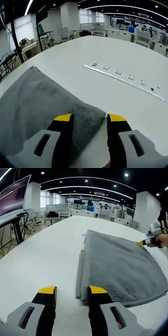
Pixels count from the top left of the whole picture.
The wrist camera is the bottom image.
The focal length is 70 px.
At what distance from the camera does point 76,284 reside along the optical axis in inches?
5.25

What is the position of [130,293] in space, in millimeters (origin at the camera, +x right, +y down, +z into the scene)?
(104, 89, 120)

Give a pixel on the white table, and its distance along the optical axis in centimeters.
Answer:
(42, 259), 17.6 centimeters

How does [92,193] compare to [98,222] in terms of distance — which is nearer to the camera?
[98,222]

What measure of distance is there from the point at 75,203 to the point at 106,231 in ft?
19.076

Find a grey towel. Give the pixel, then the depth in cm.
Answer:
[119,266], 19.5 cm

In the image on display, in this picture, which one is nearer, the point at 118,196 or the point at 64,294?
the point at 64,294

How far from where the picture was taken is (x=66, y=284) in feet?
0.428

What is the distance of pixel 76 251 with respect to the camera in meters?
0.228

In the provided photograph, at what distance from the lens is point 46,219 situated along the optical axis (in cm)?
208.1

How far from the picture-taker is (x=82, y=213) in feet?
8.048

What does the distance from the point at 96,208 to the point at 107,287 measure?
3.323 meters

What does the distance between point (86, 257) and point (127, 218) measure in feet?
11.418

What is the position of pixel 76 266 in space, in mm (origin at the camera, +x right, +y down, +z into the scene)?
(-17, 35, 175)

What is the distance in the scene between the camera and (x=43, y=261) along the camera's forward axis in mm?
170

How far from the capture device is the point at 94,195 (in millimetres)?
5025

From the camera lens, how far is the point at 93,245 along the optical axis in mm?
273

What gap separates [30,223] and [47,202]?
345.1 cm

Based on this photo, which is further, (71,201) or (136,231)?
(71,201)

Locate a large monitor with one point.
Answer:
[13,198]
